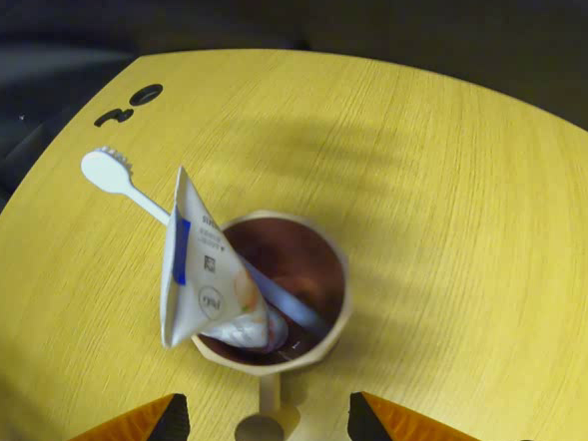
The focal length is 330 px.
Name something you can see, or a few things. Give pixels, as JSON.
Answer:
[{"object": "toothpaste tube", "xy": [197, 271]}, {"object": "cup", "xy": [336, 314]}]

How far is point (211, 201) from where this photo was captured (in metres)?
0.290

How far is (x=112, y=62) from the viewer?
1.475 feet

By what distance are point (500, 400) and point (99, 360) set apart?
13.47 inches

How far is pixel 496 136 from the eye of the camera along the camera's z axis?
29.0cm

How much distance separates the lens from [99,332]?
23.7 centimetres

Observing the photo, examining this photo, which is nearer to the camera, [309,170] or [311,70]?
[309,170]

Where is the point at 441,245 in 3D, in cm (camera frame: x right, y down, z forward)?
(11.9, 1.9, 24.0)

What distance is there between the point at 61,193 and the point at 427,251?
1.361 feet

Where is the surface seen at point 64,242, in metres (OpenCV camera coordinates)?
(-0.253, 0.019, 0.292)

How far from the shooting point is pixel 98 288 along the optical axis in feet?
0.850

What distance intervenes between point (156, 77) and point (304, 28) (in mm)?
244

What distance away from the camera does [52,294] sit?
0.856ft

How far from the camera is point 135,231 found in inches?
11.23

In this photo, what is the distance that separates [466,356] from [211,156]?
0.309 meters

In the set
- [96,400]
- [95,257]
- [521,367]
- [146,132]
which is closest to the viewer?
[521,367]

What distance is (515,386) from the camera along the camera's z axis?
173 mm

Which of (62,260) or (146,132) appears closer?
(62,260)
